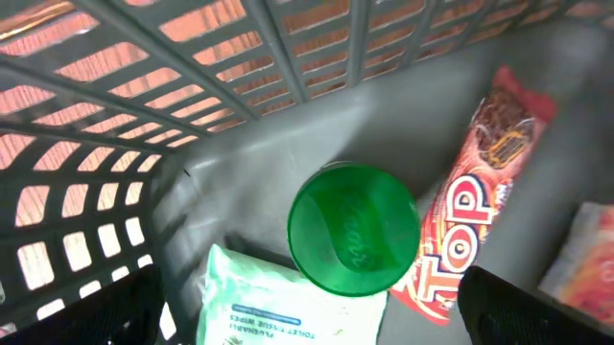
1. how far ahead of the gripper tips is the pale green wipes pack at 279,311 along its axis
Reply in plain English.
Roughly 3 inches.
2. how far ahead of the gripper tips is the red TOP snack pack at 470,210 along its axis
Reply in plain English.
That'd be 4 inches.
3. I need the approach-axis distance from the fingertips to the pink packet at 587,259. Reply in plain English.
The pink packet at 587,259 is 3 inches ahead.
